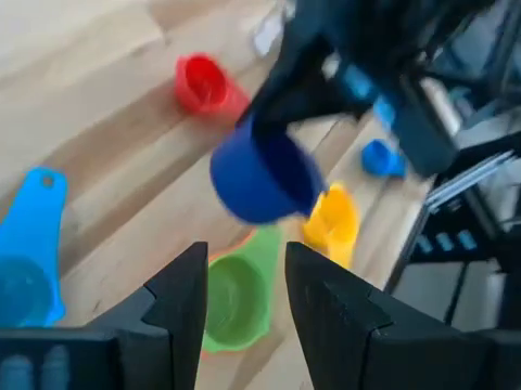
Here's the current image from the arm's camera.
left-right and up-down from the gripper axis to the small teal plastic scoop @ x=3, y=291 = 164 mm to the left / 93 mm down.
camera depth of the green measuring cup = 354 mm.
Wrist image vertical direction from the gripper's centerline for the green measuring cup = Down.
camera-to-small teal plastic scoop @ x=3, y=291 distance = 249 mm.
